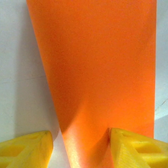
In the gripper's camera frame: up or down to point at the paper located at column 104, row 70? up
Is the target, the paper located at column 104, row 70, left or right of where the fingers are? right
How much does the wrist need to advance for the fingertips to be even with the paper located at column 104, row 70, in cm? roughly 2.0 cm
